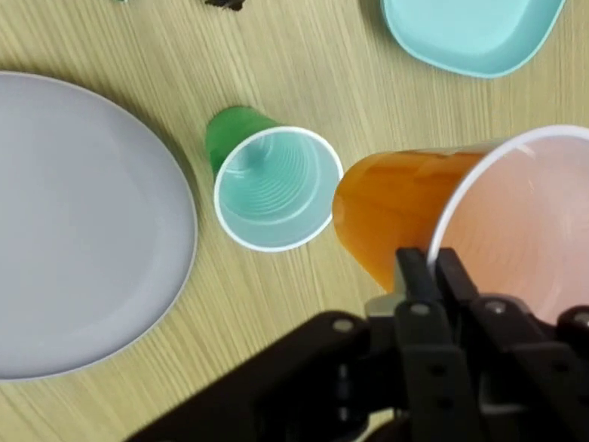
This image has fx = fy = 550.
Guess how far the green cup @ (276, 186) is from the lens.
43.3 centimetres.
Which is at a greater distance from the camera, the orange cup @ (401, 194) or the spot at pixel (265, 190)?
The spot at pixel (265, 190).
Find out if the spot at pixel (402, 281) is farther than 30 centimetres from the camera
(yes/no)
No.
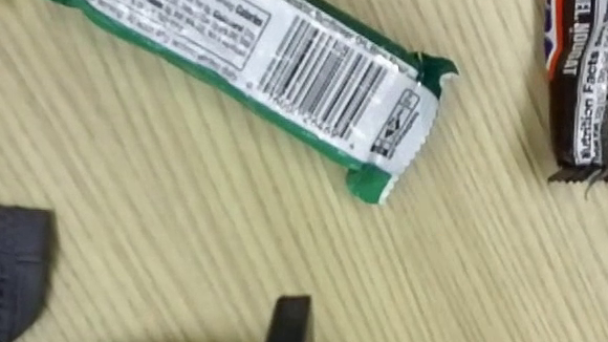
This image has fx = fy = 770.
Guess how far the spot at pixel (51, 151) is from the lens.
26.3 centimetres.
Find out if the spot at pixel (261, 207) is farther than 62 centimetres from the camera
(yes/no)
No.
